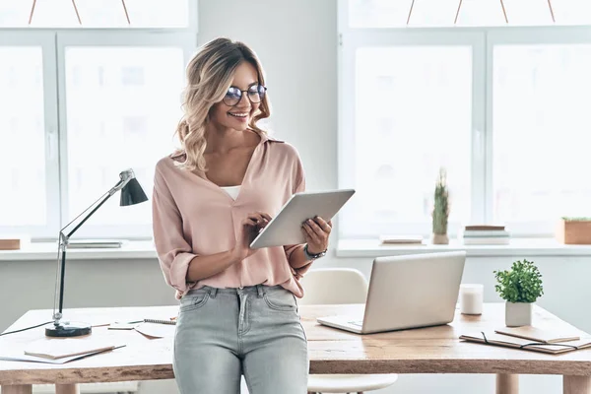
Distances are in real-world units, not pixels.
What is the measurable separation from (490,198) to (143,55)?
1.92 meters

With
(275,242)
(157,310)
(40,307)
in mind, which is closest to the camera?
(275,242)

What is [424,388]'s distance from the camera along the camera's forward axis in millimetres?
3982

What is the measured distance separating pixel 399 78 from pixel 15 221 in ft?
6.93

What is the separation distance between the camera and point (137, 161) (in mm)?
4176

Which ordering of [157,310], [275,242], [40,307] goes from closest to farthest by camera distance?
[275,242] → [157,310] → [40,307]

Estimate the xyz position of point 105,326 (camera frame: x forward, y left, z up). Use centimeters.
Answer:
(268, 62, -43)

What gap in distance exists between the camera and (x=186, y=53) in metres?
4.07

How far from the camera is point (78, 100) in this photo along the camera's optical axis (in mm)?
4133

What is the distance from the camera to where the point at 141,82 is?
416cm

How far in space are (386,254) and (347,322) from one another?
1.32 m

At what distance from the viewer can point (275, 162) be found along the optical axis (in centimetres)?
249

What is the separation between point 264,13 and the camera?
3916 mm

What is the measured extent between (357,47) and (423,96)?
430 mm

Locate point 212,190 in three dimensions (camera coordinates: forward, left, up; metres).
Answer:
(2.39, 0.24, 0.02)

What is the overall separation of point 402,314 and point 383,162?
5.96 ft

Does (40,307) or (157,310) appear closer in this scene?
(157,310)

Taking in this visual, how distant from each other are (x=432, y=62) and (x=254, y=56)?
2005 mm

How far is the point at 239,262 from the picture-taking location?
7.59 ft

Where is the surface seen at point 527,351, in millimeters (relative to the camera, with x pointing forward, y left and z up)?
(2297, -652, -433)

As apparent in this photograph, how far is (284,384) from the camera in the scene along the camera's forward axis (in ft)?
7.01

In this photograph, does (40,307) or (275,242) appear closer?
(275,242)
